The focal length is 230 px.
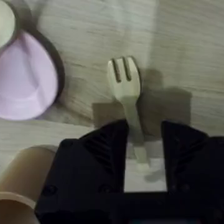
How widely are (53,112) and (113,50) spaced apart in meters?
0.08

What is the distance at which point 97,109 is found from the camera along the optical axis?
0.672 feet

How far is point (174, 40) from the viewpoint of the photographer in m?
0.17

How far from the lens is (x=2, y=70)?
0.635 feet

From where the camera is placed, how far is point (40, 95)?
196mm

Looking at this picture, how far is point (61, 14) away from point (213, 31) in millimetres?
114

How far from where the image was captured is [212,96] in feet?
0.61

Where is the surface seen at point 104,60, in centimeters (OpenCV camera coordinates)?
(-0.6, -4.1, 18.4)

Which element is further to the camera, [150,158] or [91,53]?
[150,158]

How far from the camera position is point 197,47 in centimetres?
16.9

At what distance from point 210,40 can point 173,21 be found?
32mm

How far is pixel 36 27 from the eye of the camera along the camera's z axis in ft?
0.59

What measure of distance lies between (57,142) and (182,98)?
124 millimetres

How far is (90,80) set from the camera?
19.3 centimetres

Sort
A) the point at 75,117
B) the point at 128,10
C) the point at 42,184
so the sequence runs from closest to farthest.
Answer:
the point at 128,10 → the point at 42,184 → the point at 75,117

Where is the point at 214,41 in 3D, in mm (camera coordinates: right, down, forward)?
(78, -54, 165)

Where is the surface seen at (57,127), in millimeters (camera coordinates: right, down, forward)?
(-50, 14, 218)

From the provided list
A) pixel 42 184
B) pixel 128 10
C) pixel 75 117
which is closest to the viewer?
pixel 128 10

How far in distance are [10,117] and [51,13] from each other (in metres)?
0.09

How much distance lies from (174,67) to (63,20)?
0.09 metres

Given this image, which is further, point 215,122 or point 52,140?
point 52,140

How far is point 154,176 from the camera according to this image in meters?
0.23
